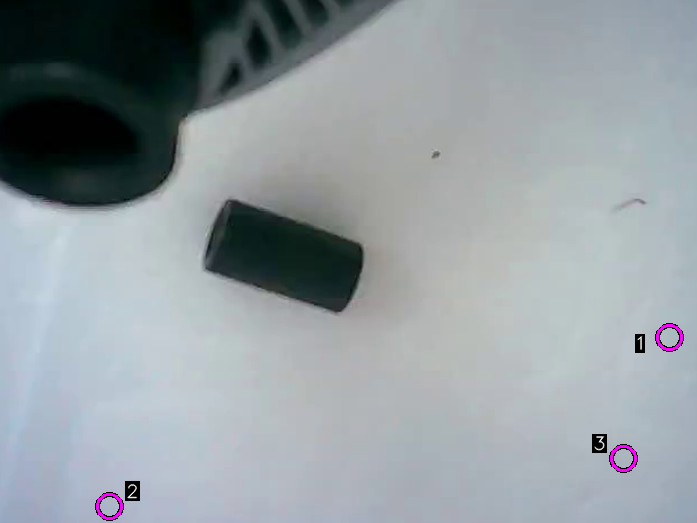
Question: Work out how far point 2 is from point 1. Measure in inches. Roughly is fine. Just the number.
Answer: 11

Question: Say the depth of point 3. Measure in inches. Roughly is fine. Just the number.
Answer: 10

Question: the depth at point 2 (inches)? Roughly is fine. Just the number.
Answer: 10

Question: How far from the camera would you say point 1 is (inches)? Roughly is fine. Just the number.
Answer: 10

